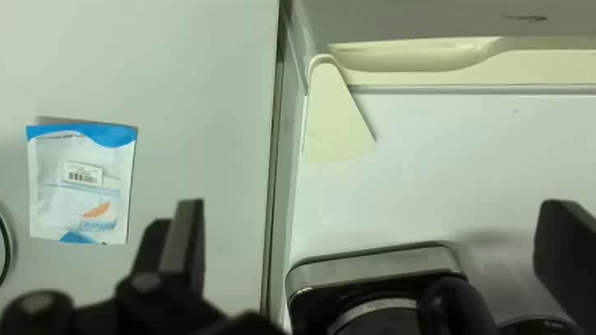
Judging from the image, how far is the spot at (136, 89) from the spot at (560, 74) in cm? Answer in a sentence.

distance from the spot at (136, 89) to the spot at (560, 74) is roughly 47.0 cm

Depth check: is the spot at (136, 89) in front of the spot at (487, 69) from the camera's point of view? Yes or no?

No.

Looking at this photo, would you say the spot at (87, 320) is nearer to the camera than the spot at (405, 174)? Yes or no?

Yes.

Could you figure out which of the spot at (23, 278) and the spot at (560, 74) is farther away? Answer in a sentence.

Given the spot at (23, 278) and the spot at (560, 74), the farther one from the lens is the spot at (23, 278).

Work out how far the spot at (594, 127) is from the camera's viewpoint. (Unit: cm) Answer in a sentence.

Along the camera's viewing axis, the spot at (594, 127) is 63.9 cm out.

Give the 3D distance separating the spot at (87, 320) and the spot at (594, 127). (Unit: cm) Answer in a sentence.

The distance from the spot at (87, 320) to the spot at (594, 127) is 63.3 cm.

